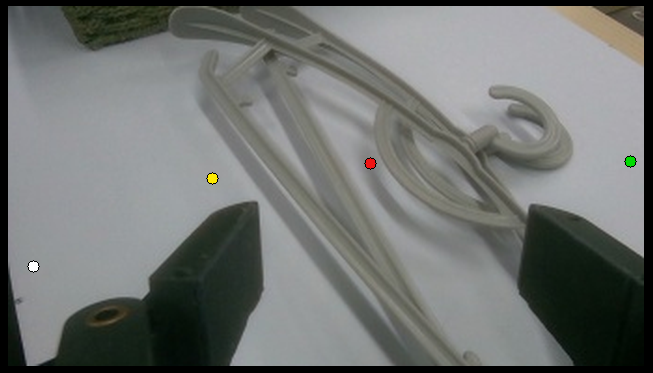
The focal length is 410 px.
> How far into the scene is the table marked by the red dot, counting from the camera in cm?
27.2 cm
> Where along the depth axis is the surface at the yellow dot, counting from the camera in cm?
26.1 cm
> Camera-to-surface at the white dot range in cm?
22.1 cm
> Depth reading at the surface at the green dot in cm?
28.2 cm
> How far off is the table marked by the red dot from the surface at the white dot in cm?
19.9 cm
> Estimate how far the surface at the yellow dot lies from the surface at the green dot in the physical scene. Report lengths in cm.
29.6 cm
